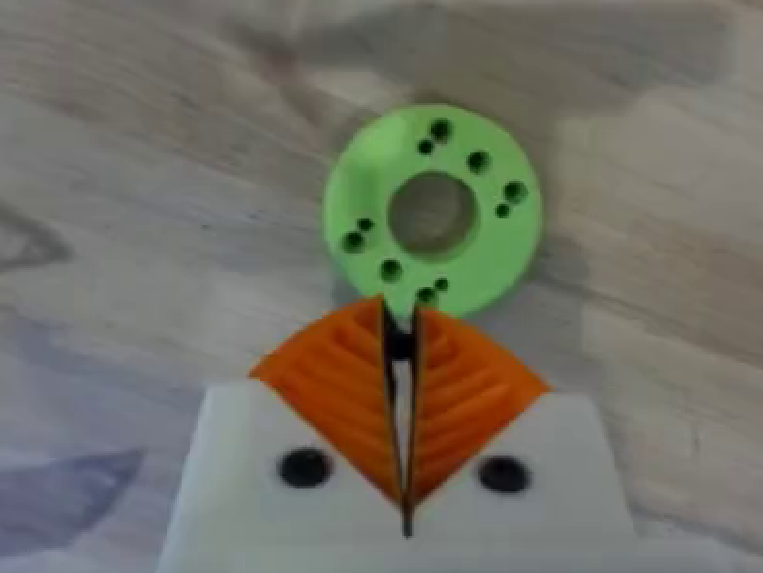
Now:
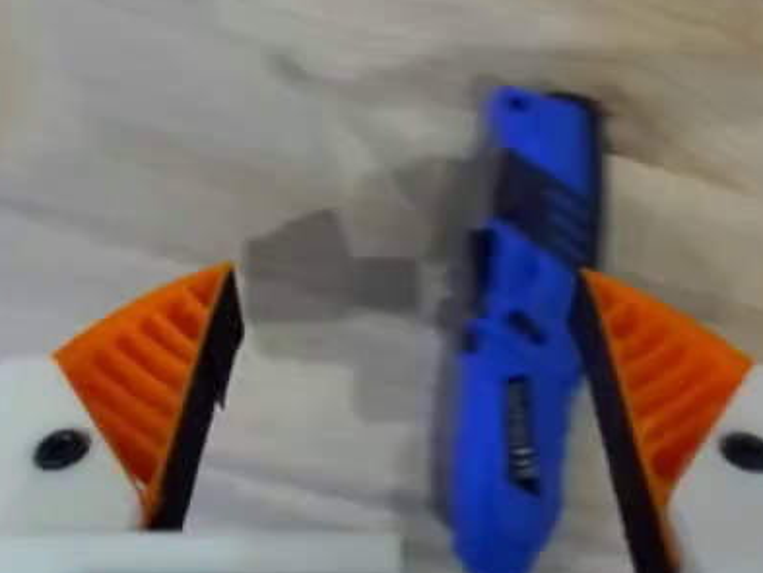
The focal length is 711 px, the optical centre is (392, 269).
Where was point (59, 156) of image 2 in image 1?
[627, 249]
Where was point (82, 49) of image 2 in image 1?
[670, 153]
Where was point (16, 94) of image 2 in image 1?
[600, 189]
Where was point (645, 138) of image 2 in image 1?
out of view
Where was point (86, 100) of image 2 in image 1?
[663, 199]
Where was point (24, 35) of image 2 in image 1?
[619, 136]
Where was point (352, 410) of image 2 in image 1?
out of view
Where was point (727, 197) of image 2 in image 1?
out of view
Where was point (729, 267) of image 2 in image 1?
out of view
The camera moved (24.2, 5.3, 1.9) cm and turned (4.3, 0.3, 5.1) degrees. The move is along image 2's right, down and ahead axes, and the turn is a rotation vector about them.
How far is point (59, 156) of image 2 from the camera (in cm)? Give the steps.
Match in image 1: (627, 249)
Lens distortion: small
Without the rotation = (627, 249) rotated by (-4.3, -0.3, -5.1) degrees = (622, 282)
Parallax in x = 622 − 59 = 563 px
Pixels from centre = 622 − 392 = 230 px
Depth = (focal length × move right − pixels from centre × move ahead) ÷ parallax = (711 × 24.2 − 230 × 1.9) ÷ 563 = (17206.2 − 437) ÷ 563 = 16769.2 ÷ 563 = 29.8 cm
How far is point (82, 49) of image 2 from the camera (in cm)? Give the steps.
Match in image 1: (670, 153)
Lens distortion: small
Without the rotation = (670, 153) rotated by (-4.3, -0.3, -5.1) degrees = (654, 184)
Parallax in x = 654 − 82 = 572 px
Pixels from centre = 654 − 392 = 262 px
Depth = (focal length × move right − pixels from centre × move ahead) ÷ parallax = (711 × 24.2 − 262 × 1.9) ÷ 572 = (17206.2 − 497.8) ÷ 572 = 16708.4 ÷ 572 = 29.2 cm
